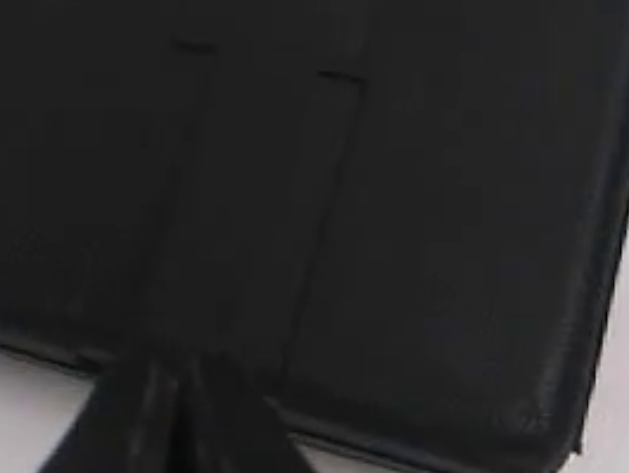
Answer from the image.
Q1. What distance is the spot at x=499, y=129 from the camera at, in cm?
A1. Estimated at 28.3 cm.

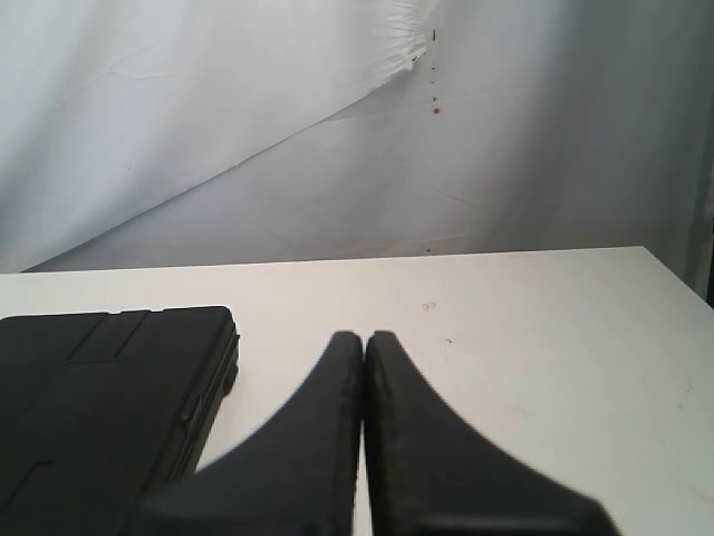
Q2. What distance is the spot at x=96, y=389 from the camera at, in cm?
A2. Estimated at 38.9 cm.

